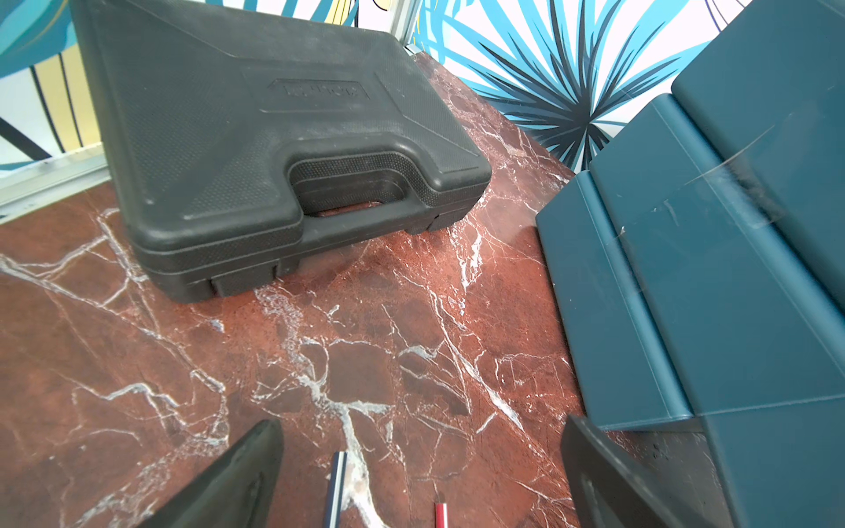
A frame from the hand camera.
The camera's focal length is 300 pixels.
Question: Do you need to move left to be aligned with the black case at (265, 119)?
Answer: yep

Question: How far forward is the black case at (265, 119), measured from the fingertips along where the gripper points? (in cm)
Answer: 12.9 centimetres

Question: Please report the up or down distance, in the wrist camera image, between the gripper's pointing line and the black case at (265, 119). (in cm)
Answer: up 8.0 centimetres

